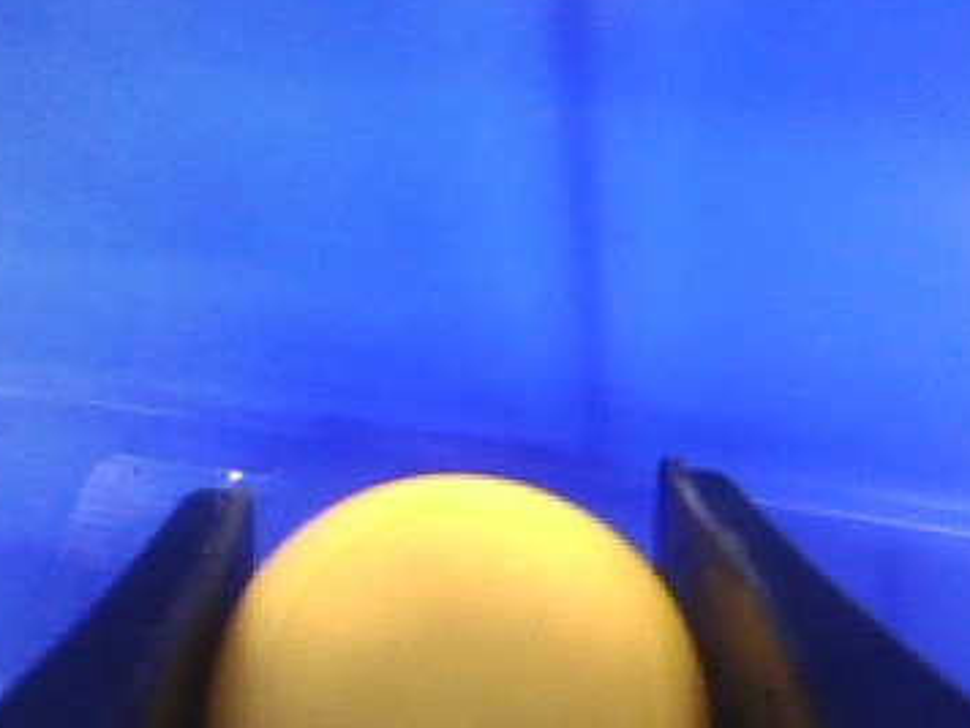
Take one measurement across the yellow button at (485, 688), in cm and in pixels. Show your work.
Actual size ~ 3.4 cm
Opposite edges: (213, 688), (701, 688)
Size in the image = 701 - 213 = 488 px
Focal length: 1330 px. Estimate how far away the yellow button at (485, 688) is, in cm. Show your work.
Depth = focal length * actual size / size in the image = 1330 * 3.4 / 488 = 9.3 cm
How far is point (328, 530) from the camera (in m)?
0.099
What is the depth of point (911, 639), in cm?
16.3
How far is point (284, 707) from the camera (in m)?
0.090
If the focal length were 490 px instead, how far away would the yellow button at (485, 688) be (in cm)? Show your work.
Depth = focal length * actual size / size in the image = 490 * 3.4 / 488 = 3.4 cm
